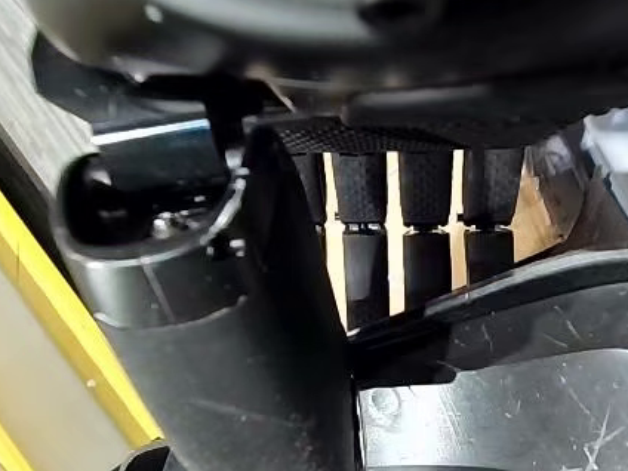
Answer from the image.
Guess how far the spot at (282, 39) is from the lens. Its depth is about 48 mm.
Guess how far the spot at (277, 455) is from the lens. Its depth is about 73 mm.
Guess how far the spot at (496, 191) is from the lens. Its depth is about 112 mm.
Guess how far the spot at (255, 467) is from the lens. Its depth is about 74 mm.
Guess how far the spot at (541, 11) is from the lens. Its depth is about 43 mm.
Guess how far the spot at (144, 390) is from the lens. Its depth is about 67 mm.
